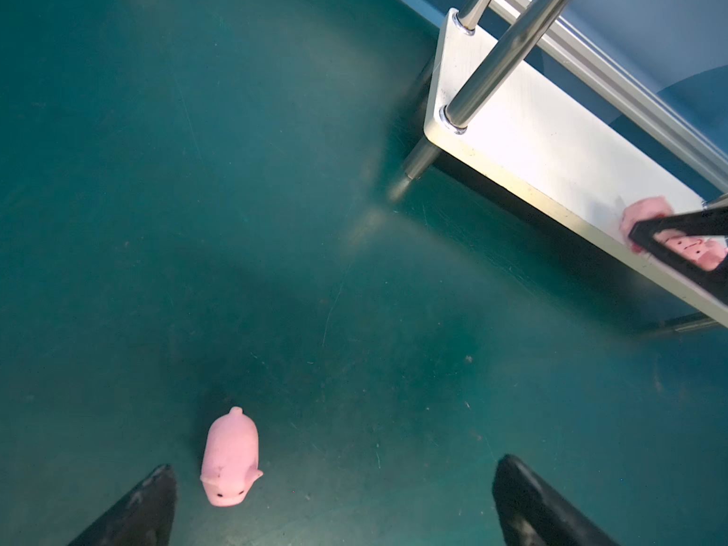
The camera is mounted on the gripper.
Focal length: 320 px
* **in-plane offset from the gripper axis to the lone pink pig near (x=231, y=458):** left by 2.2 in, then down by 2.6 in
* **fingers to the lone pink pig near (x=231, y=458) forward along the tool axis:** 2.2 in
